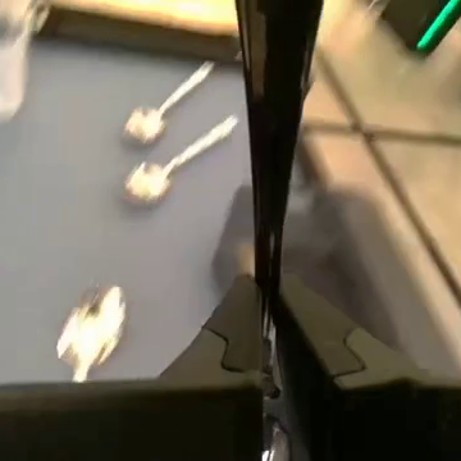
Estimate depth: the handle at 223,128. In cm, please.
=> 47.7
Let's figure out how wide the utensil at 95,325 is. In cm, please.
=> 3.9
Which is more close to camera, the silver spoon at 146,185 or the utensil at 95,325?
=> utensil
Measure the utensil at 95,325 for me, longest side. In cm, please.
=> 6.6
